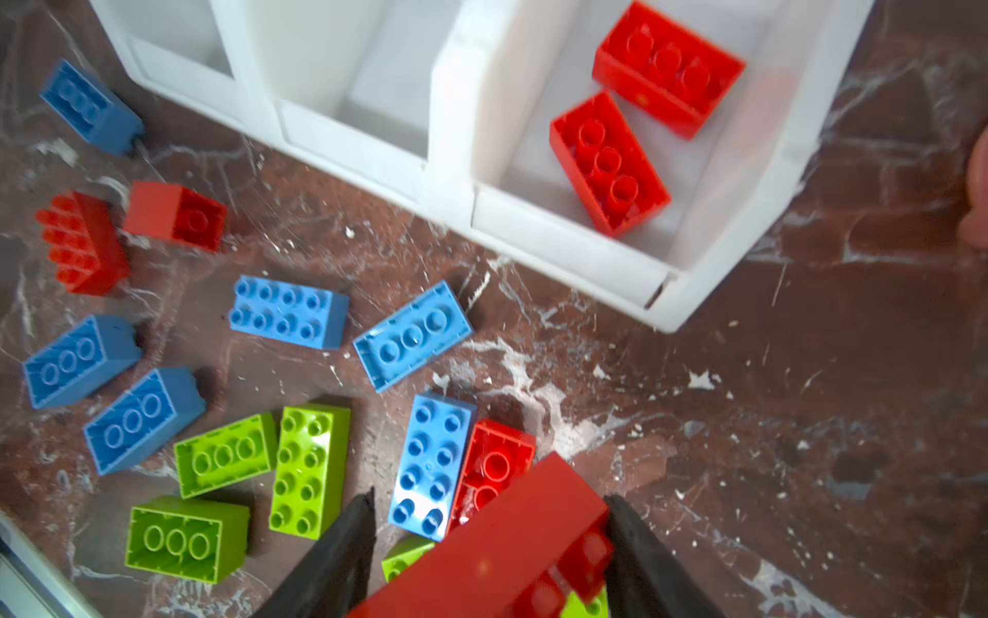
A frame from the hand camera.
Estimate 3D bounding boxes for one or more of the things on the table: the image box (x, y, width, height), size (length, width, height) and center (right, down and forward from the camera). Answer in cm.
- blue toy brick: [229, 276, 120, 74]; [6.7, 3.2, 2.4]; [-12.2, 0.2, 20.9] cm

